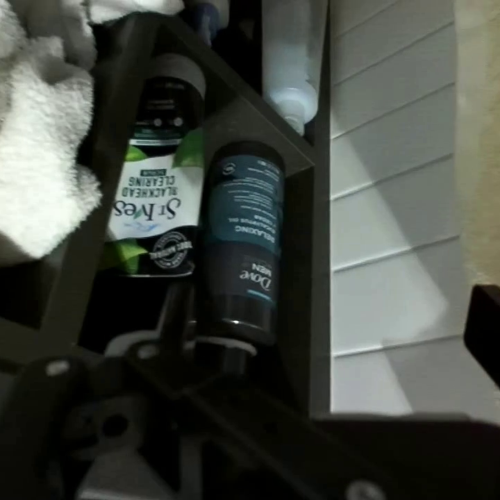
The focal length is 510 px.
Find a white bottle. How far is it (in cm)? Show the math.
Location: (289, 46)
Opposite edges: (262, 67), (321, 67)
Size in pixels = 321 − 262 = 59 px
Physical size ≈ 5.5 cm
Depth = focal length × physical size / size in pixels = 510 × 5.5 / 59 = 47.5 cm
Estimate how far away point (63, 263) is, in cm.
23.7
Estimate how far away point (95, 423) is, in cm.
11.1
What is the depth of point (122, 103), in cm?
29.9
